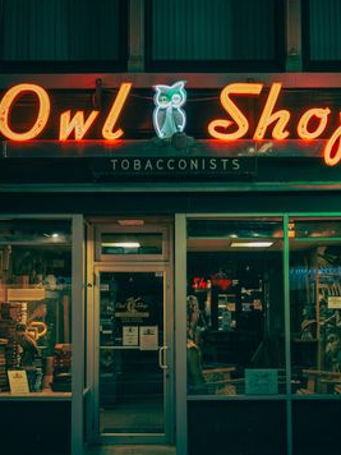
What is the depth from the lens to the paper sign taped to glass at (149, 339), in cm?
977.3
